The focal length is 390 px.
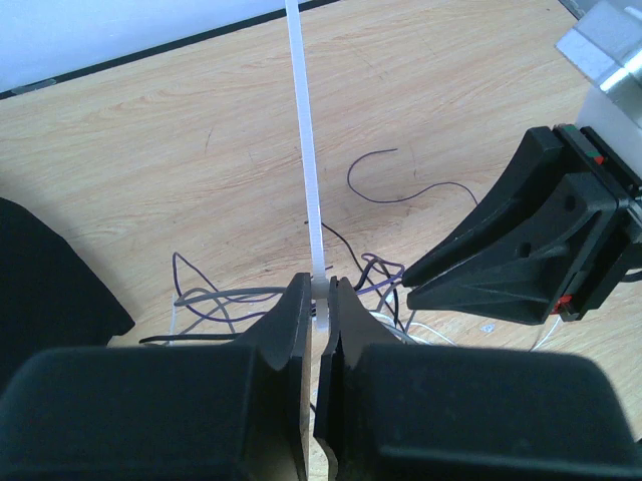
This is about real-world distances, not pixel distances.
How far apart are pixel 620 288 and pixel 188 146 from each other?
1.854ft

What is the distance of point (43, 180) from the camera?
1.549ft

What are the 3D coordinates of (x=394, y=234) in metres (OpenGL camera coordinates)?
(0.090, 0.008, -0.479)

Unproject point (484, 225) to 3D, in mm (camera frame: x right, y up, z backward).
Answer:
(96, 9, -230)

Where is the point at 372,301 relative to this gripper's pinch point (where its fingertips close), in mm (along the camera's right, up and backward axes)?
(65, -50, -298)

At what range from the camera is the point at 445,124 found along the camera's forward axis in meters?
0.55

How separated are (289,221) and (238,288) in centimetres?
10.0

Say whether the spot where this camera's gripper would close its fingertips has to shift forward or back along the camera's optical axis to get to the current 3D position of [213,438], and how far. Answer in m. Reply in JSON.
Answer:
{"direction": "back", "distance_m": 0.114}

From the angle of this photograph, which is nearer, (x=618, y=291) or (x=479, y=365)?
(x=479, y=365)

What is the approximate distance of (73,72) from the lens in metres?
0.55

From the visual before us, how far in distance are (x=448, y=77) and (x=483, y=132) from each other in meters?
0.10

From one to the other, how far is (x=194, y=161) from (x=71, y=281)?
197mm

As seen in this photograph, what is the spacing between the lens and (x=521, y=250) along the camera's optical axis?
0.669 ft

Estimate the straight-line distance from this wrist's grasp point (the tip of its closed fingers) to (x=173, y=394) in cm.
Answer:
11.8

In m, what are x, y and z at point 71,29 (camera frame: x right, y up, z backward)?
(-0.330, 0.281, -0.515)

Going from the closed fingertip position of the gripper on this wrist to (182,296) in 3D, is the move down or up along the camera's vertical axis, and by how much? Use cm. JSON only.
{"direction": "down", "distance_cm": 4.2}

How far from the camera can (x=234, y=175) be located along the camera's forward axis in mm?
494

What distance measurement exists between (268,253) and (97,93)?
327 mm

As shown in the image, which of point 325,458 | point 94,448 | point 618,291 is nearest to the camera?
point 94,448

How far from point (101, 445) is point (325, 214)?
1.497ft

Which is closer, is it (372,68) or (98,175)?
(98,175)

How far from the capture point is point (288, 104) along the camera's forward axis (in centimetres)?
54.0

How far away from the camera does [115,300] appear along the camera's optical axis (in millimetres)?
406

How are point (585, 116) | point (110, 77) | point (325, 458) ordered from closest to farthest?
point (585, 116) < point (325, 458) < point (110, 77)

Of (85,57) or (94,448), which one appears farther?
(85,57)

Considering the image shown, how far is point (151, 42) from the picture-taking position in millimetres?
579

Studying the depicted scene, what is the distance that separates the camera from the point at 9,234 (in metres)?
0.39
